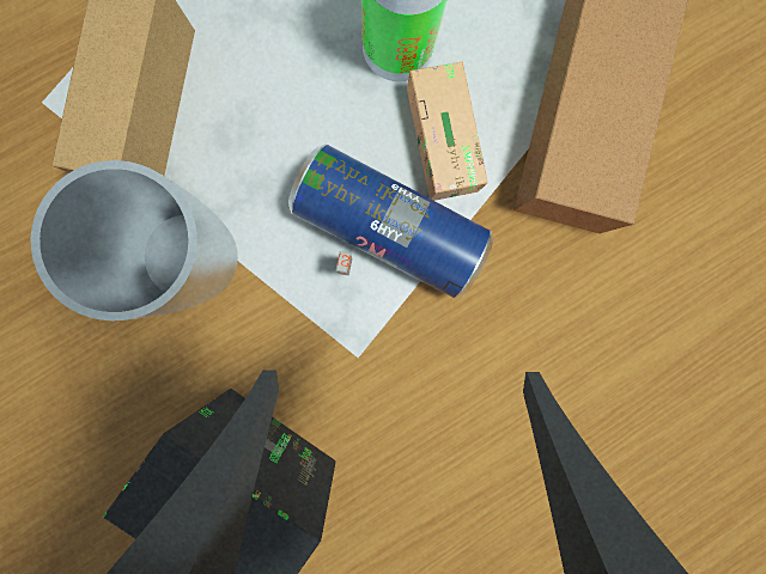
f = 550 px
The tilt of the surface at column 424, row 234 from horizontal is 2 degrees.
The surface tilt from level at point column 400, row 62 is 90 degrees.
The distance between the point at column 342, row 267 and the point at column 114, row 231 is 0.14 meters.
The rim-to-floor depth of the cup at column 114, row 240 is 0.11 meters.
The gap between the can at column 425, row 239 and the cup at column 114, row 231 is 0.04 meters.
